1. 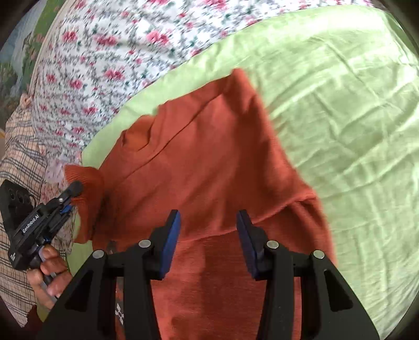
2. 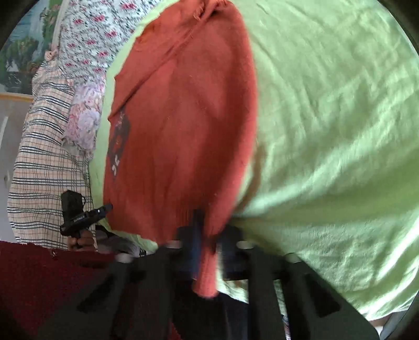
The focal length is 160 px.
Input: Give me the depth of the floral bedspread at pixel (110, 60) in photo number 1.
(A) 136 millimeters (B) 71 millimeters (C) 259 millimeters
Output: C
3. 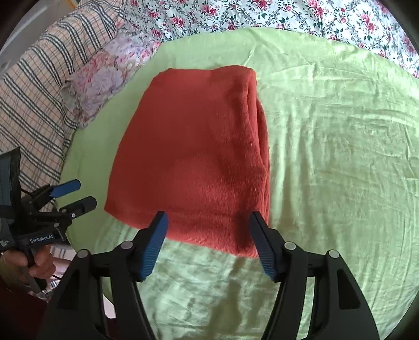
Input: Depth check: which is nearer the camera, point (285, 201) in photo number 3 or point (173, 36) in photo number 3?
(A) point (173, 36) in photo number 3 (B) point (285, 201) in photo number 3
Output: B
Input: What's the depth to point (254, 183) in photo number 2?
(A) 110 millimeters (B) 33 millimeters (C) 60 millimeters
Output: A
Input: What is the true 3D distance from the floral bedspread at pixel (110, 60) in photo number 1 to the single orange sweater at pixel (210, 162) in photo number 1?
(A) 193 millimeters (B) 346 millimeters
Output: B
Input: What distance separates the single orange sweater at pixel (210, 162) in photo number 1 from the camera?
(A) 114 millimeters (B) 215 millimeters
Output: B
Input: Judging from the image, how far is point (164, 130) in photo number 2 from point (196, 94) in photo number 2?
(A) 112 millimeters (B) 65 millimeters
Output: B
